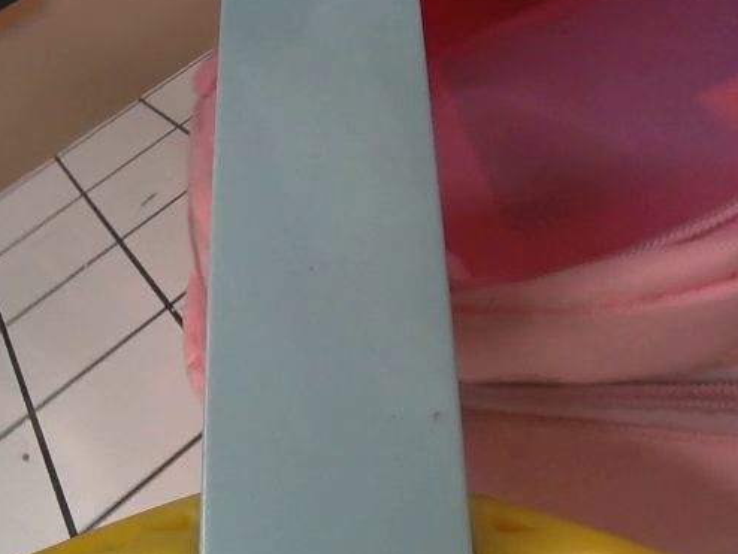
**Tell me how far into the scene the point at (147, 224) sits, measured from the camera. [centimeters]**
~42.2 centimeters.

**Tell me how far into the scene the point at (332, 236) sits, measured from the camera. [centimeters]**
~8.0 centimeters.

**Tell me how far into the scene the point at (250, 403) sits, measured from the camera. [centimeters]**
~7.1 centimeters.

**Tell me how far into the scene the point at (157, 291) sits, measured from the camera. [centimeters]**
~36.5 centimeters.

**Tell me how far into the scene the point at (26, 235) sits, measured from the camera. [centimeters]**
~47.2 centimeters.

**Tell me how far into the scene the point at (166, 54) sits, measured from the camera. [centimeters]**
~64.6 centimeters.

